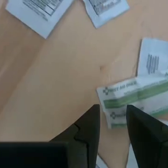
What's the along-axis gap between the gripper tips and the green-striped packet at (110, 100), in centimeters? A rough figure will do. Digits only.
1
